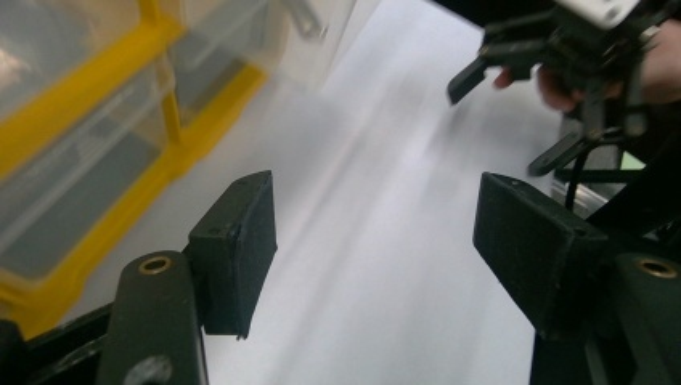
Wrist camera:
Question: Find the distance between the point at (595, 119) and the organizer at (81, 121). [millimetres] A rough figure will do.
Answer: 304 millimetres

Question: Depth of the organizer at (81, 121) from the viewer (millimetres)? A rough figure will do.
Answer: 139 millimetres

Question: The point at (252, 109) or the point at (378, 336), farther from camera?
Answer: The point at (252, 109)

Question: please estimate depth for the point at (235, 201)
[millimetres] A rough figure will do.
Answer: 86 millimetres

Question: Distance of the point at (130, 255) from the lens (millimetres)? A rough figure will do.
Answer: 220 millimetres

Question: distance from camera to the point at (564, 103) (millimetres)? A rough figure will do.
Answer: 296 millimetres

